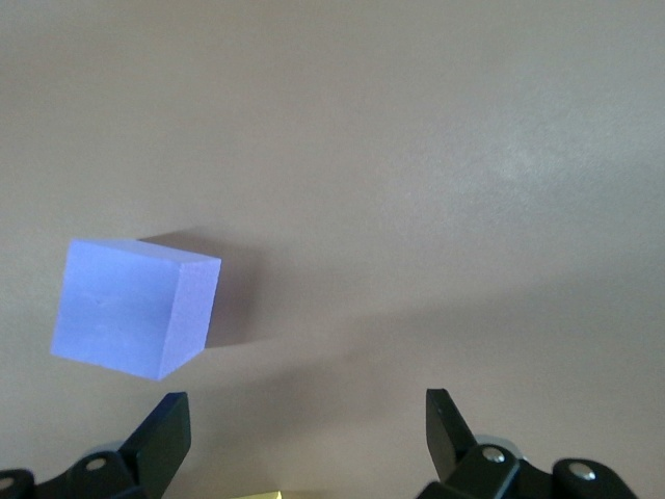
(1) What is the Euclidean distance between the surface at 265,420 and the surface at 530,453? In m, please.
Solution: 0.169 m.
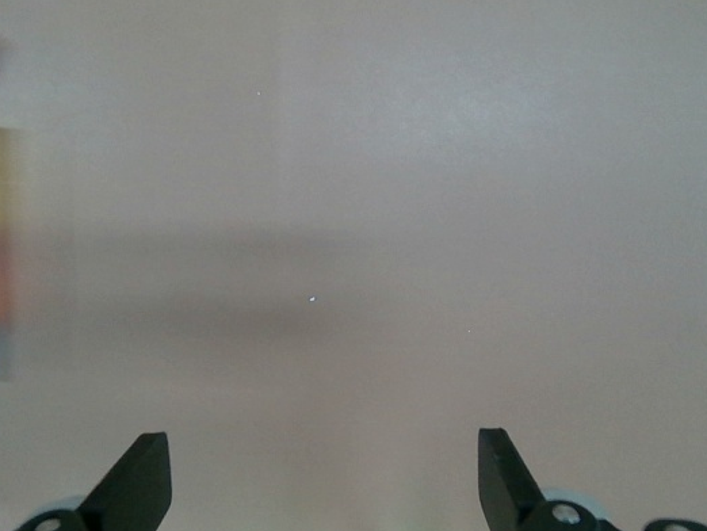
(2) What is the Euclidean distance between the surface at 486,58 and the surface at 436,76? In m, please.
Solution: 0.059 m.
